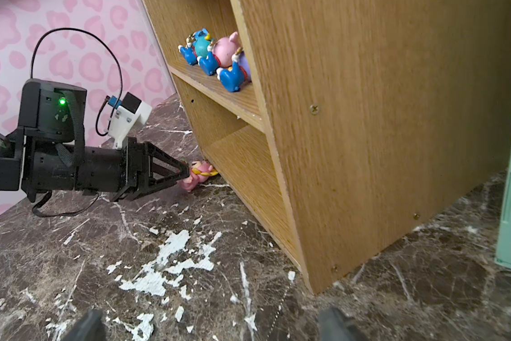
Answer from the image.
Which vertical direction, in this photo, should the gripper move to close the distance between itself and the small purple toy located at <233, 76>? up
Could you work out how the small purple toy located at <233, 76> must move to reach the pink toy located at <203, 169>, in terms of the camera's left/right, up/down and forward/back? Give it in millimetres. Roughly is fine. Count right and down and forward as positive. -31, 86, 233
